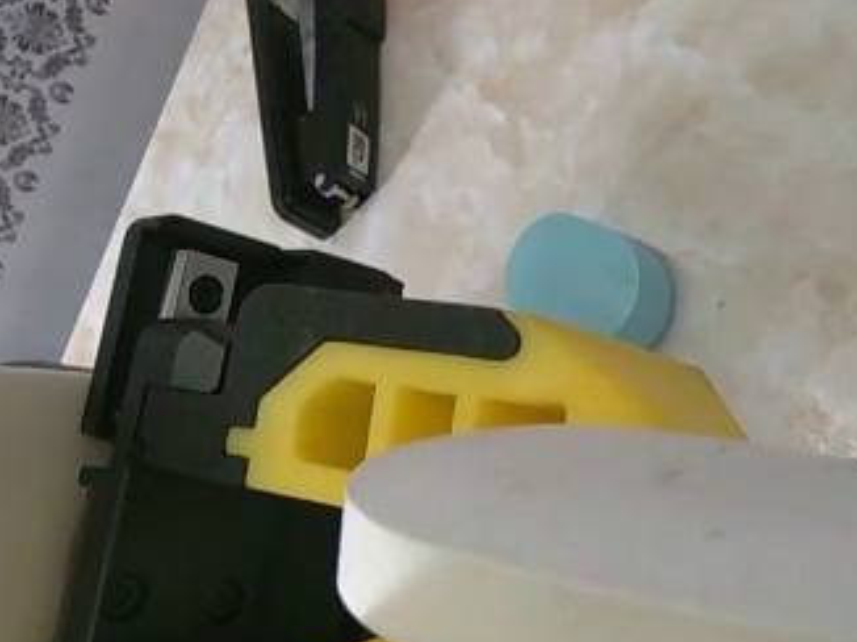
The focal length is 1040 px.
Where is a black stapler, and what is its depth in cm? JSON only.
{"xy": [316, 24], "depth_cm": 47.9}
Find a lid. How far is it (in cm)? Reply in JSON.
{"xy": [829, 617], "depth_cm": 5.7}
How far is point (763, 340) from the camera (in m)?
0.310
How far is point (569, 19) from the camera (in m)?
0.404
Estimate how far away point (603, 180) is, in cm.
37.1
